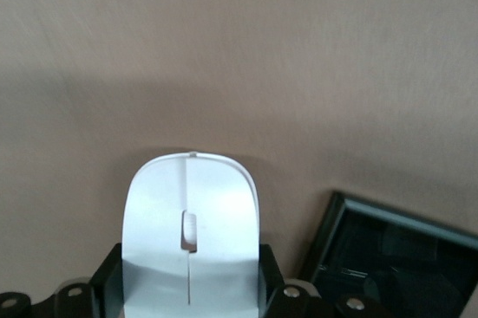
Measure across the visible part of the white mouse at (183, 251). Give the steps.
Actual size ≈ 5.3 cm
Endpoints: (122, 251), (258, 251)
Size in pixels = 258 − 122 = 136 px
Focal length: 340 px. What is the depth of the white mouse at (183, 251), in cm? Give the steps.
Distance = focal length × actual size / size in pixels = 340 × 5.3 / 136 = 13.2 cm
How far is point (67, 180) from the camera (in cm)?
16.2
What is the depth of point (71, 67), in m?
0.153
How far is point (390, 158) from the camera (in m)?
0.155
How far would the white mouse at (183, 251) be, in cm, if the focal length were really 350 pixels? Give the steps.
Distance = focal length × actual size / size in pixels = 350 × 5.3 / 136 = 13.6 cm
